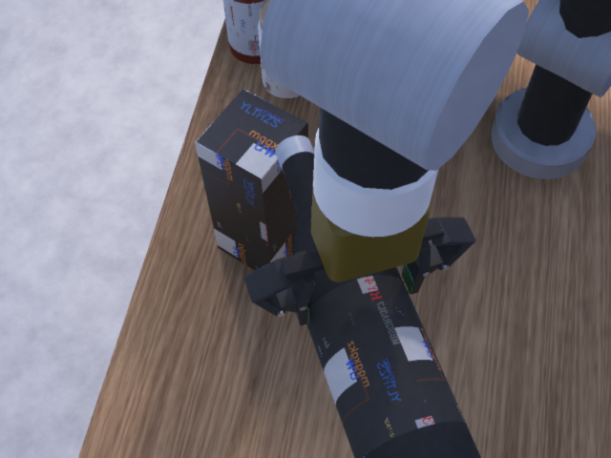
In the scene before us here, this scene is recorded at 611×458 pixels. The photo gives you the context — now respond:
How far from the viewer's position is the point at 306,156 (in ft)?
2.116

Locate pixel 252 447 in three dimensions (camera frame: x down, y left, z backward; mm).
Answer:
(205, 50, -763)

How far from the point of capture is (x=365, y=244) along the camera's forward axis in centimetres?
47.4

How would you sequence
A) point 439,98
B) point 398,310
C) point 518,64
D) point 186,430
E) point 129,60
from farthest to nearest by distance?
point 129,60
point 518,64
point 186,430
point 398,310
point 439,98

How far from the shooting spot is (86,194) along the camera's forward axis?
5.730 ft

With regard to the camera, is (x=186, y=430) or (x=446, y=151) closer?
(x=446, y=151)

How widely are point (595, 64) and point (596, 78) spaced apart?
1.4cm

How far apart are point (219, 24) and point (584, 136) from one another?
126.9 centimetres

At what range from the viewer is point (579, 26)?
2.418 ft

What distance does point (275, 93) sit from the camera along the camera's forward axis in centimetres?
95.6

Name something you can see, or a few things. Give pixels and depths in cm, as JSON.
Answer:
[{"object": "bottle", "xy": [374, 349], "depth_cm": 52.9}]

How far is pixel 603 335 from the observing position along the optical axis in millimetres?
815

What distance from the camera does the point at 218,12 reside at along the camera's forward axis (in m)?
2.001

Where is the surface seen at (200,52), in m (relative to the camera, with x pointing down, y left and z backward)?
(-0.418, 0.248, -1.938)

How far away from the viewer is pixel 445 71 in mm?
325

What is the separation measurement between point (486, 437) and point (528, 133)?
1.085 ft

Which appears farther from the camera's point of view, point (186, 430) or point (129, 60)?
point (129, 60)

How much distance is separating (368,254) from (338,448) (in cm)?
33.7
